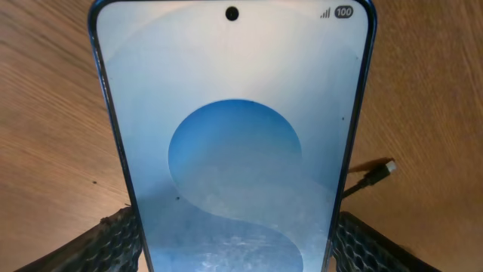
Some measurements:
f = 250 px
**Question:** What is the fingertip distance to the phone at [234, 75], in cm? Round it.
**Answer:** about 6 centimetres

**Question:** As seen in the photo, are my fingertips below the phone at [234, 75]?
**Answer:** yes

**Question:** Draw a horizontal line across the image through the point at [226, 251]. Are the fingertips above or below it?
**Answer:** above

